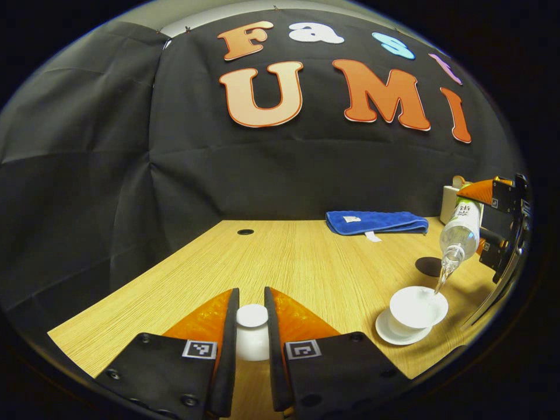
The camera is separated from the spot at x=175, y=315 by 19.7 cm.
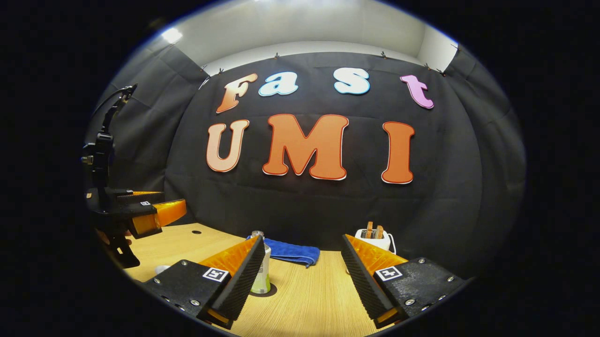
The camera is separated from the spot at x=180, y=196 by 65.4 cm.
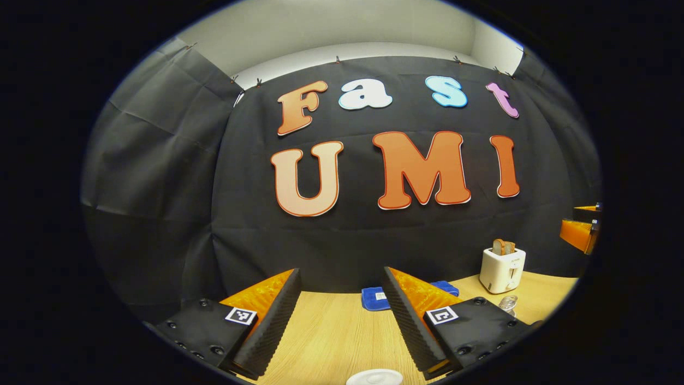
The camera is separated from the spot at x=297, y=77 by 72.7 cm.
